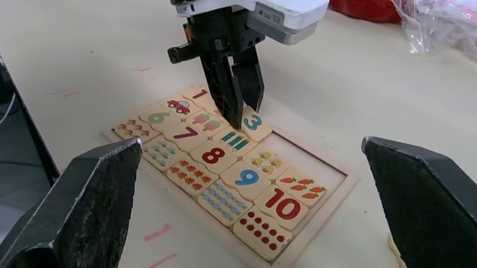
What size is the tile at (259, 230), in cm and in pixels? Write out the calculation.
True size ≈ 3.6 cm
Edges: (242, 217), (282, 249)
Size in the image = sqrt((282 - 242)^2 + (249 - 217)^2) = 51 px
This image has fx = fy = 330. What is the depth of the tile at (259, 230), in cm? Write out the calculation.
Depth = focal length * true size / size in the image = 330 * 3.6 / 51 = 23.3 cm
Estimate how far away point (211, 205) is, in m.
0.248
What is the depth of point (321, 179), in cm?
28.0
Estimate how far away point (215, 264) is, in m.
0.213
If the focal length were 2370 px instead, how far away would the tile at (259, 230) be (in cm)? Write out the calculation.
Depth = focal length * true size / size in the image = 2370 * 3.6 / 51 = 167.3 cm
